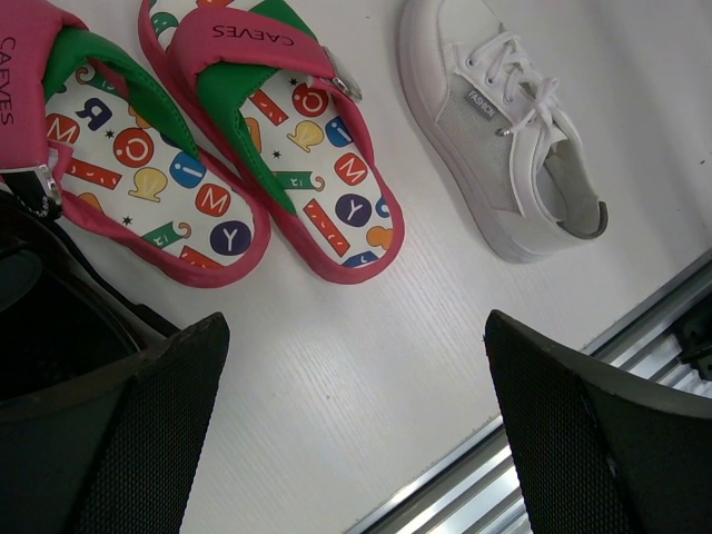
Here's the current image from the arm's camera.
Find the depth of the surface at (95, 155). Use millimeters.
282 millimeters or so.
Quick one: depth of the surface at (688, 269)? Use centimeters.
The depth is 43.6 centimeters.
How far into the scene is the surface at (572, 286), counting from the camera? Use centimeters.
40.3 centimeters from the camera.
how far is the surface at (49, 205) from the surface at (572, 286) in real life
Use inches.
They're about 16.1 inches apart.
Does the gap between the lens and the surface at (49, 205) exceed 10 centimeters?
Yes
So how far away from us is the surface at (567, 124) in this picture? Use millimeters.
Approximately 307 millimeters.
